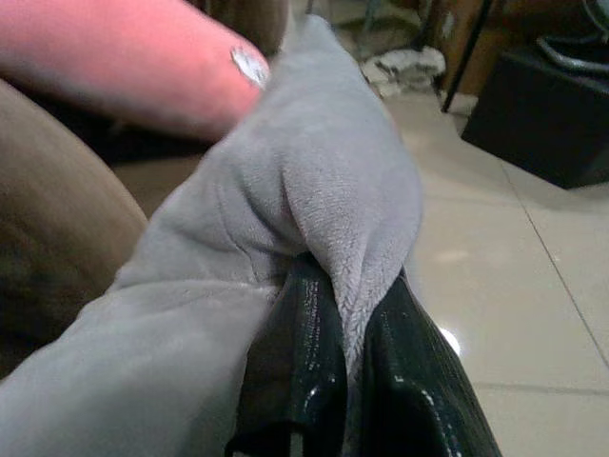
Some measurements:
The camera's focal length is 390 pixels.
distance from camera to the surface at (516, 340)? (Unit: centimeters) Around 87.4 centimeters
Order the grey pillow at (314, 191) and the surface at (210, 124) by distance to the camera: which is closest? The grey pillow at (314, 191)
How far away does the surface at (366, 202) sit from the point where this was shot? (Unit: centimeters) Around 8.2 centimeters
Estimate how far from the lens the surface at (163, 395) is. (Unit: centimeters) Around 8.9 centimeters
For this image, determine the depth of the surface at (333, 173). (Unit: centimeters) Around 8.6 centimeters
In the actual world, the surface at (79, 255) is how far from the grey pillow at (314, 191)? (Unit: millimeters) Around 255 millimeters
